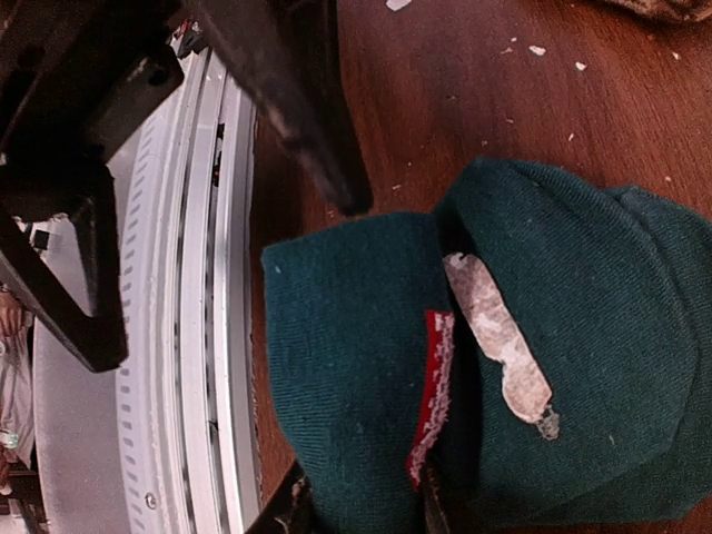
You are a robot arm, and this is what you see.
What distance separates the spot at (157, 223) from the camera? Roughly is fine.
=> Looks like 8 inches.
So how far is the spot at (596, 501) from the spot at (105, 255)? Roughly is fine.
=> Roughly 6 inches in a straight line.
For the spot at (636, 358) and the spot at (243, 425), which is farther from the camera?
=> The spot at (243, 425).
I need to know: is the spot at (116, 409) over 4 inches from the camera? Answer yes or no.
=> Yes
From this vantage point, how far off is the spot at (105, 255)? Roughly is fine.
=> 4 inches or so.
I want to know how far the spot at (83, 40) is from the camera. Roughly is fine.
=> Approximately 3 inches.
